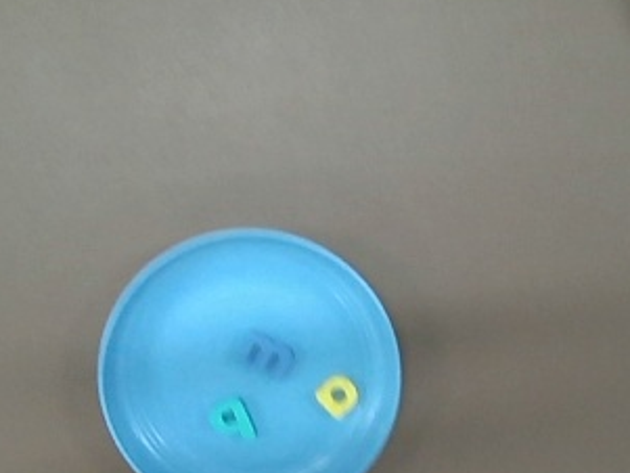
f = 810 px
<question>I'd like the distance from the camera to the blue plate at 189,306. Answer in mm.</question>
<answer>535 mm</answer>
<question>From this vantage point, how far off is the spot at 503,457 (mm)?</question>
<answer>560 mm</answer>
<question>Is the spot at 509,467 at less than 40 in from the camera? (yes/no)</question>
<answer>yes</answer>
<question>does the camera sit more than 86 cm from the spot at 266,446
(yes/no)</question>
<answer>no</answer>
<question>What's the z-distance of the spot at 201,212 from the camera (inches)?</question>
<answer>21.2 in</answer>
